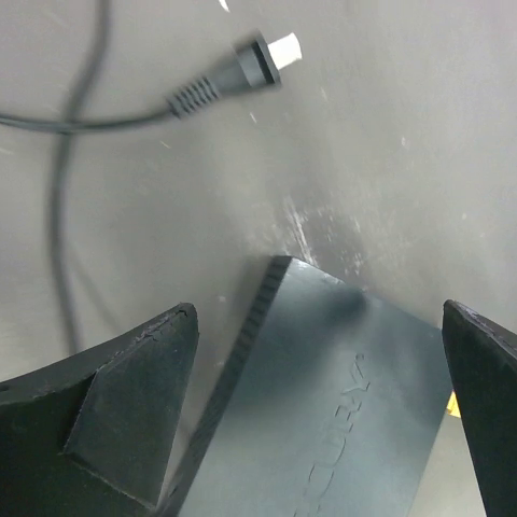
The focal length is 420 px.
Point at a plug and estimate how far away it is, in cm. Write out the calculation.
Position in the image: (253, 67)
Edge pixels: (177, 90), (299, 48)
Span in the image = √((299 − 177)² + (90 − 48)²) = 129 px
True span ≈ 5.4 cm
Distance = focal length × true span ÷ span in the image = 420 × 5.4 ÷ 129 = 17.6 cm
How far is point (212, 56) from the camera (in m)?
0.181
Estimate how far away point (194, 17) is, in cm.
17.8
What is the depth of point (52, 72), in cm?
15.9
